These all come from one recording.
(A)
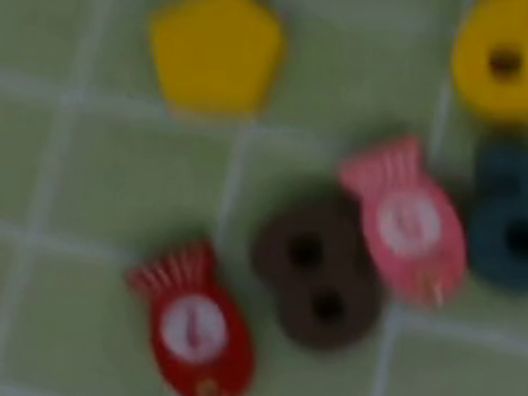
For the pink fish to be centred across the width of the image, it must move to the left.
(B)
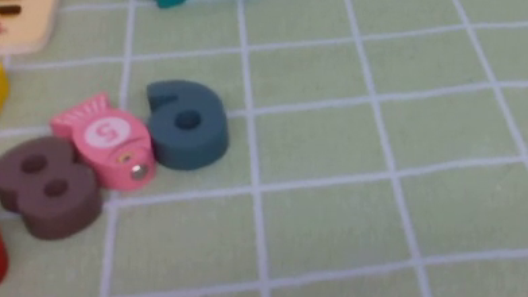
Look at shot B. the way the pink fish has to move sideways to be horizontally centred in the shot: right.
